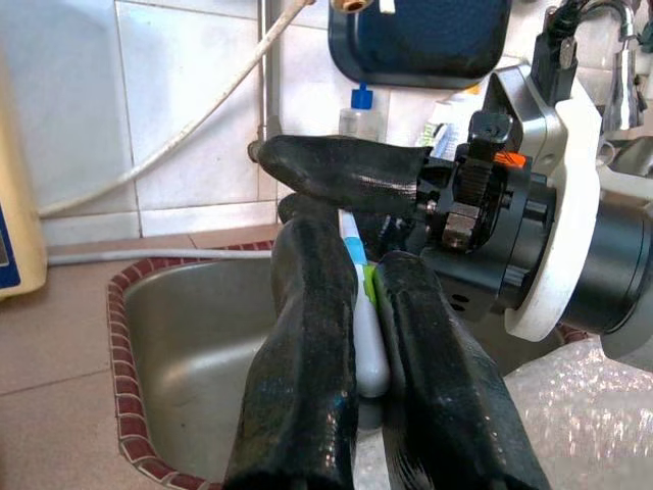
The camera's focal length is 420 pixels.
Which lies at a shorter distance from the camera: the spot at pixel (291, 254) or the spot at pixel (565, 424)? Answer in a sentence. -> The spot at pixel (291, 254) is in front.
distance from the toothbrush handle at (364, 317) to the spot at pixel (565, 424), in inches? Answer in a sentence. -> My estimate is 8.4 inches.
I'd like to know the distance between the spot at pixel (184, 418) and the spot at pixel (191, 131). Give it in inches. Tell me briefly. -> Around 13.3 inches.
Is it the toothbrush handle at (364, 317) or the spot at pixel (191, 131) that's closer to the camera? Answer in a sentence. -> It's the toothbrush handle at (364, 317).
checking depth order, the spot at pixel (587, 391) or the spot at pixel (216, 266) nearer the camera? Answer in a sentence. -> The closer one is the spot at pixel (587, 391).
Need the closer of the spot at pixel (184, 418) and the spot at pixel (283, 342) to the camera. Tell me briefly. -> The spot at pixel (283, 342), I think.
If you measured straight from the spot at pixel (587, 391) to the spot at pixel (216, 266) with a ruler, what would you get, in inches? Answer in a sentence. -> My estimate is 15.5 inches.
